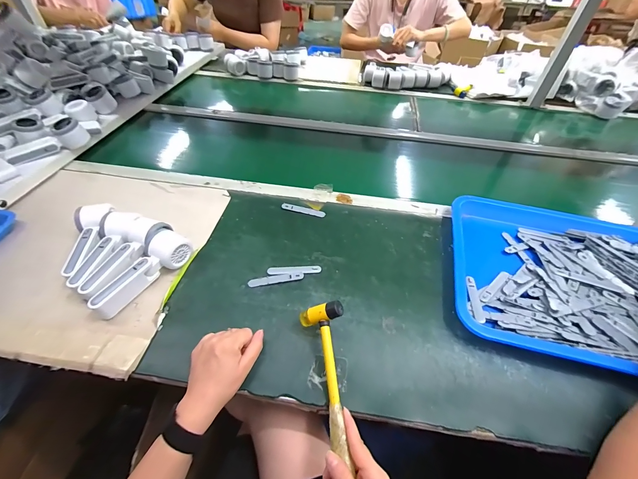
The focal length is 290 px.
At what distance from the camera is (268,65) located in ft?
3.81

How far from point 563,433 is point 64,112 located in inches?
46.58

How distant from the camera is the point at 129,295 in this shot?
0.46 metres

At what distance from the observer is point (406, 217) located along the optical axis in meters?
0.63

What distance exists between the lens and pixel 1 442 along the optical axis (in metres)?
0.61

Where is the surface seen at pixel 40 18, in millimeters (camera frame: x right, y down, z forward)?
(-1105, -878, 1159)

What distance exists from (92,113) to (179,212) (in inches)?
17.27

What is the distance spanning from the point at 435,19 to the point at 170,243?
5.290ft

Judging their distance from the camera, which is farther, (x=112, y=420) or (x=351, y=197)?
(x=112, y=420)

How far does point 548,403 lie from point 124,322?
616mm

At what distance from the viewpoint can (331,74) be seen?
4.427 ft

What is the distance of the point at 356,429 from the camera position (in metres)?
0.35

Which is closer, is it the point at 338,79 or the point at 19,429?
the point at 19,429

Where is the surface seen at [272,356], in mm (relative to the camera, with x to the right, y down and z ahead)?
(-67, 171, 424)

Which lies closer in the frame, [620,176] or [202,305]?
[202,305]

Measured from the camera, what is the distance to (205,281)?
50.9 centimetres

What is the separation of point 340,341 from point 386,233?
252 mm

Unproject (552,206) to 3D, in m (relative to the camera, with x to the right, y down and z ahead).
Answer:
(1.357, -0.190, 1.695)

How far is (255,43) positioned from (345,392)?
63.25 inches

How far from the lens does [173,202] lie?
66.2cm

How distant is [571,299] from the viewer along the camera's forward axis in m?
0.47

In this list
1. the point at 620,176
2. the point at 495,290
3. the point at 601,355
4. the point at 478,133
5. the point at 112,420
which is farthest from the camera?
the point at 620,176

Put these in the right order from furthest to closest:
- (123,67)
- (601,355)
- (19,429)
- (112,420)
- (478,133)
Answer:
(478,133)
(123,67)
(112,420)
(19,429)
(601,355)
